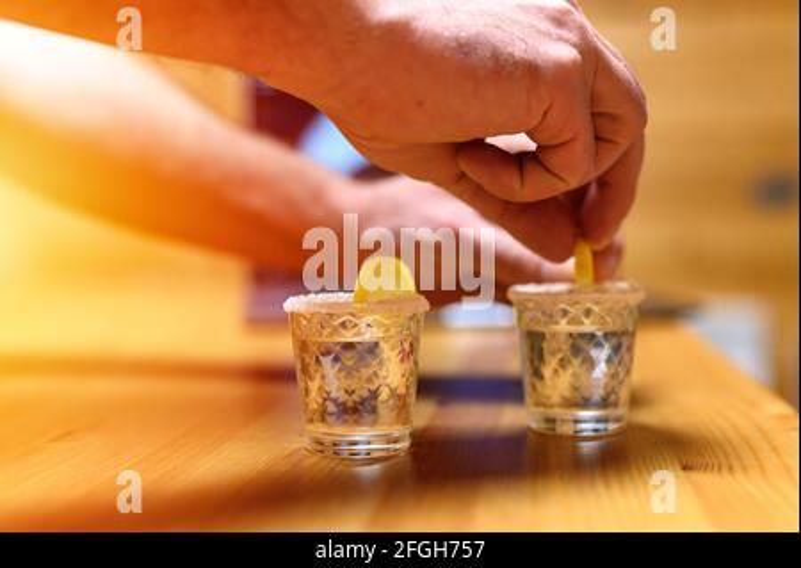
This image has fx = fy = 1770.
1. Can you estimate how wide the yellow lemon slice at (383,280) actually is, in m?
0.02
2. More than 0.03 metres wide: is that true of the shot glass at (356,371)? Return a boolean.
true
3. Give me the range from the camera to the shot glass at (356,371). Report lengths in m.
0.64
